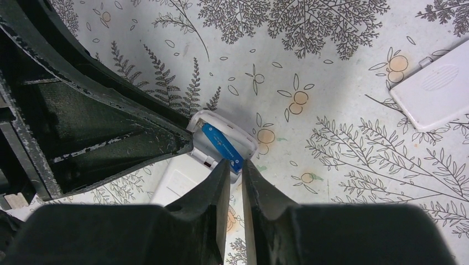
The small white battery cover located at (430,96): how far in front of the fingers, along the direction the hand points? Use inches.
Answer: 1.0
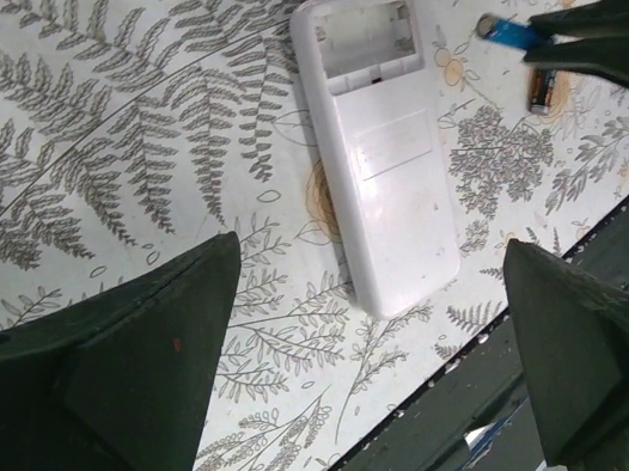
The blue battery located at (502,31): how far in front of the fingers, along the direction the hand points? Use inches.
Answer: 3.5
